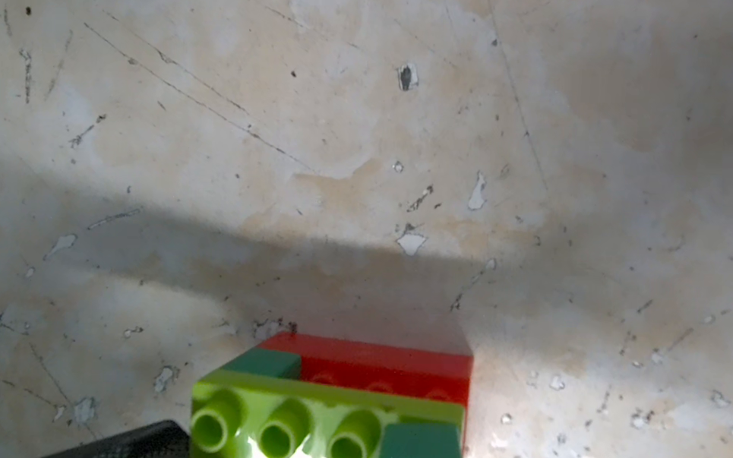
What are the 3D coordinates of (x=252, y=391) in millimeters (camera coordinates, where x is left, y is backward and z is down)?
(24, -111, 33)

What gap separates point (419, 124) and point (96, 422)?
14.7 cm

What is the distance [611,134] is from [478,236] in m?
0.045

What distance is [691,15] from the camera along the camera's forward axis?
13.3 centimetres

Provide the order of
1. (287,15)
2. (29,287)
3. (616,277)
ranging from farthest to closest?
1. (29,287)
2. (287,15)
3. (616,277)

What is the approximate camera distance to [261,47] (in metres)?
0.162

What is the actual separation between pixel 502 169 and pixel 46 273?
6.22 inches

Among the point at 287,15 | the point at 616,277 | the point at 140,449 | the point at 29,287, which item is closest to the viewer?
the point at 140,449

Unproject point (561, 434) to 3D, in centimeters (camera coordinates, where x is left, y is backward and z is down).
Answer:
(-5.8, -14.5, 5.7)

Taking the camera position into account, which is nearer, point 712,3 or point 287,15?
point 712,3

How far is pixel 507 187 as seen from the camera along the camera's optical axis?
14.6 centimetres

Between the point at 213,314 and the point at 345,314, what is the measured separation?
45 millimetres

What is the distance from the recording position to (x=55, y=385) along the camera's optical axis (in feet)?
0.613

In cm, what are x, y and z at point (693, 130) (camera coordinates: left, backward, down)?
(-8.9, -13.4, -2.5)

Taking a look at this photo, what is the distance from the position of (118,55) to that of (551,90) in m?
0.137

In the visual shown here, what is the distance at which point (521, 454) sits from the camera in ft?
0.486

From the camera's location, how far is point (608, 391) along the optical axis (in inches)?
5.56

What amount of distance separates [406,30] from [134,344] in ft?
0.429

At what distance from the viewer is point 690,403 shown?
0.136m

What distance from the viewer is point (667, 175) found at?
136 millimetres

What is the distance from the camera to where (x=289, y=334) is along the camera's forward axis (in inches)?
6.32

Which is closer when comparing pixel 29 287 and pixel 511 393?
pixel 511 393
